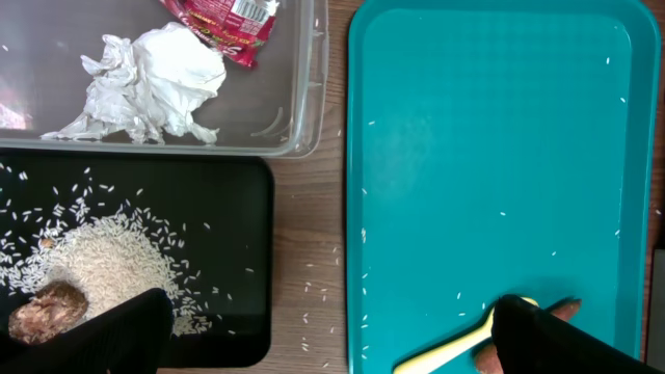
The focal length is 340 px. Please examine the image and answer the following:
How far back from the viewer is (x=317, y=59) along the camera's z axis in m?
0.31

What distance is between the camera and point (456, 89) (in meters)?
0.33

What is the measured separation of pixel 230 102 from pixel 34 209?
205 millimetres

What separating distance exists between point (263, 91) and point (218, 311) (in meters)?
0.21

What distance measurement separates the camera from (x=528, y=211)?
338 millimetres

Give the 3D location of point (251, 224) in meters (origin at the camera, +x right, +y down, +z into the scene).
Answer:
(-0.078, 0.036, 0.322)

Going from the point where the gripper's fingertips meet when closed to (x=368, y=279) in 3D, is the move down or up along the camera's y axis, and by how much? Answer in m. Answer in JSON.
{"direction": "down", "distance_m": 0.057}

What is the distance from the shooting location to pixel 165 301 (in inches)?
3.73

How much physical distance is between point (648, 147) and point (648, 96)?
0.05m

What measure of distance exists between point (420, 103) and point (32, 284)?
0.40 metres

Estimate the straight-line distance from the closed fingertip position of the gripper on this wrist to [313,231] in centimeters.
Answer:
23.4

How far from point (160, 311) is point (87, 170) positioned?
0.29 meters

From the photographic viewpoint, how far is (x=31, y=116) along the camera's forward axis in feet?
0.98

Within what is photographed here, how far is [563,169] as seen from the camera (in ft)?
1.11

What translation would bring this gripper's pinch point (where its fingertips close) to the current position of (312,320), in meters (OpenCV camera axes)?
(-0.020, 0.098, 0.239)

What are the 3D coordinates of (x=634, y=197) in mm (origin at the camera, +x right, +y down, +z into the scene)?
(306, 10, 340)

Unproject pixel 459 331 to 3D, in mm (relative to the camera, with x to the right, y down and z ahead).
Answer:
(128, 147, 342)

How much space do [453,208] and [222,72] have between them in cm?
25.0

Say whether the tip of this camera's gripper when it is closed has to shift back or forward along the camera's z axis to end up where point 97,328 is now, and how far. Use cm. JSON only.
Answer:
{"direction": "back", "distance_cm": 2.7}

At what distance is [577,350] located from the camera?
0.07 m

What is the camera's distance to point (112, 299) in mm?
315

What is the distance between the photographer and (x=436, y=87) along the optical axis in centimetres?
32.4
